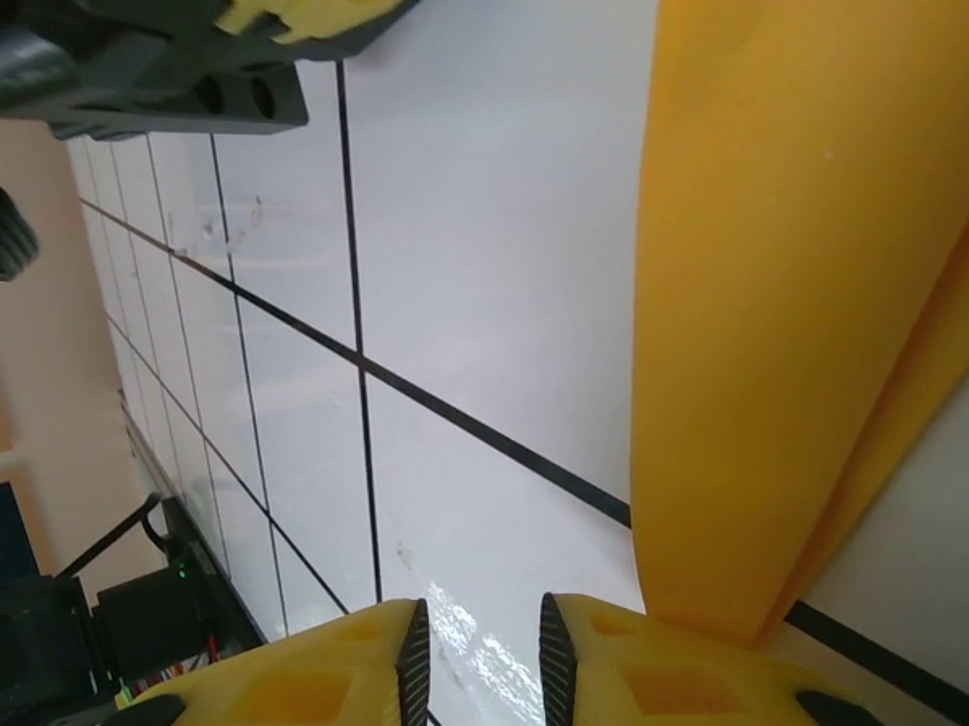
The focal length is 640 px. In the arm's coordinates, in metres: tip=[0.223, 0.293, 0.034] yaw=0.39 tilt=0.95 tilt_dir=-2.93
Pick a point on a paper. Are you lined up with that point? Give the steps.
Paper: pixel (796, 324)
Where the gripper would land if it went straight down: (600, 573)
Offset right in the picture ~ 0.030 m
Offset up in the picture ~ 0.048 m
Picture right, in the arm's axes = (cos(yaw), sin(yaw)) = (cos(0.39), sin(0.39)) = (0.925, 0.380)
Picture up, in the arm's axes = (-sin(yaw), cos(yaw)) = (-0.380, 0.925)
Move = offset right * picture right + offset up * picture up = 0.030 * (0.925, 0.380) + 0.048 * (-0.380, 0.925) = (0.010, 0.056) m
Goal = tip + move = (0.223, 0.293) + (0.010, 0.056) = (0.233, 0.349) m
Distance to move = sqrt(0.010**2 + 0.056**2) = 0.057 m
Lined up (within 0.02 m)? 0.057 >= 0.02, so no
